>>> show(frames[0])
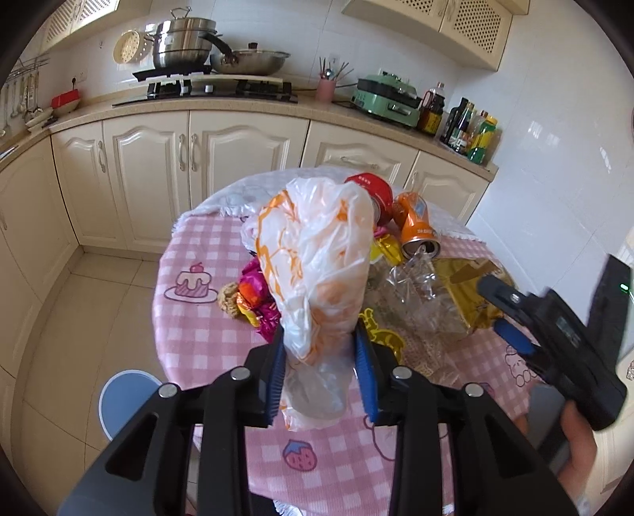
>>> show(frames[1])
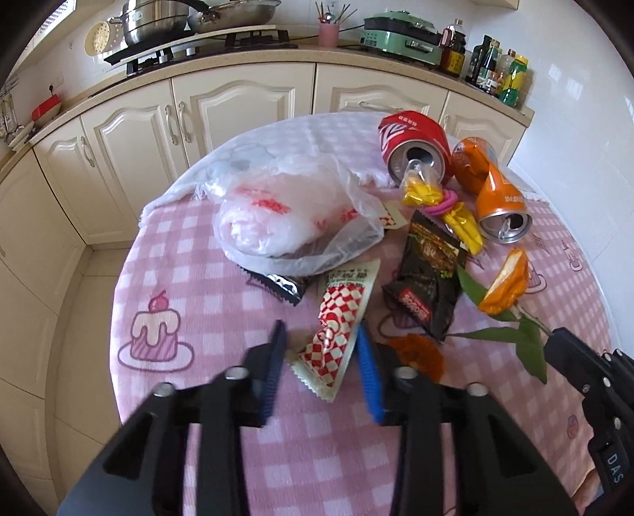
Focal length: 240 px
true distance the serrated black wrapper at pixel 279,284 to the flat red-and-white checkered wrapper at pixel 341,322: 3.9 cm
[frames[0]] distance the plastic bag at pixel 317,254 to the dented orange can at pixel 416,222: 24.2 cm
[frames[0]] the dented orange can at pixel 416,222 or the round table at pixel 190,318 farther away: the dented orange can
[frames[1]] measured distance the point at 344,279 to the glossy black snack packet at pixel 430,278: 6.0 cm
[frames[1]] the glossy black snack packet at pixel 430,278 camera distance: 14.8 cm
